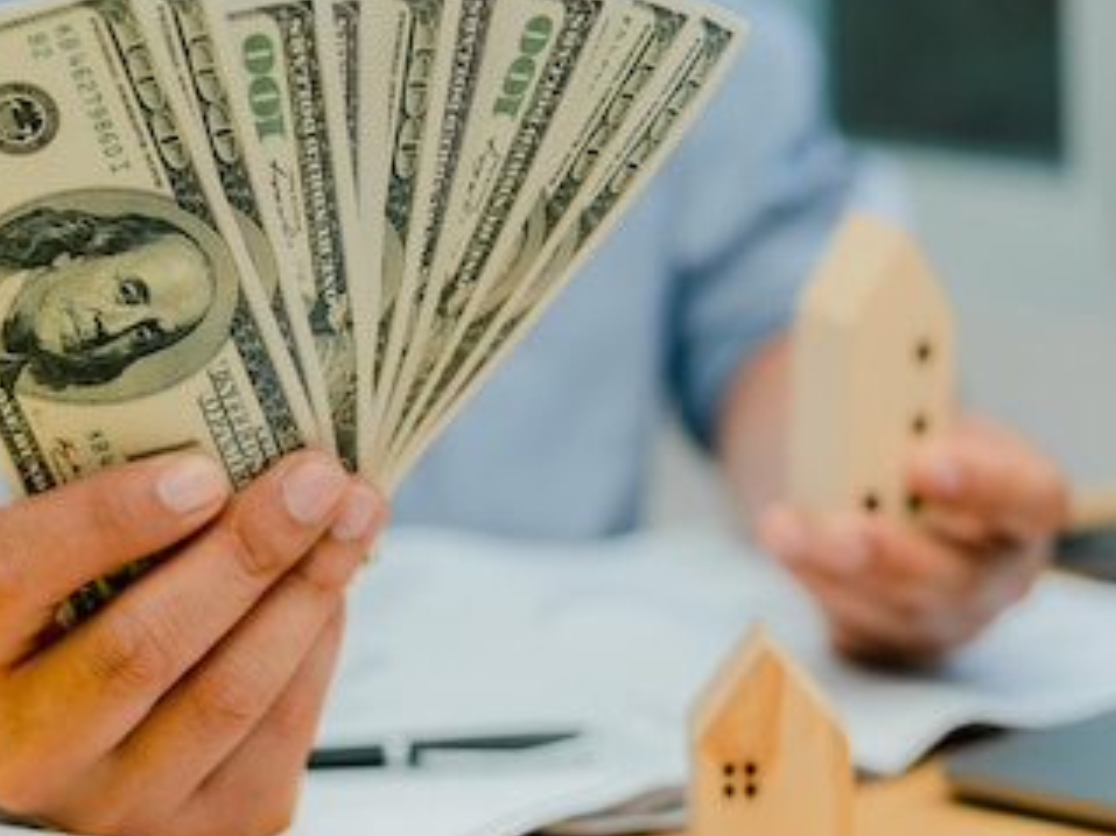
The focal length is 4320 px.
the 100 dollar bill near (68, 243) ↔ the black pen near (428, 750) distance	26.5 centimeters
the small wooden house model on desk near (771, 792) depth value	117.2 centimeters
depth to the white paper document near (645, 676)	137.7 centimeters
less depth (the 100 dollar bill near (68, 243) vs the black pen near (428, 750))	the 100 dollar bill
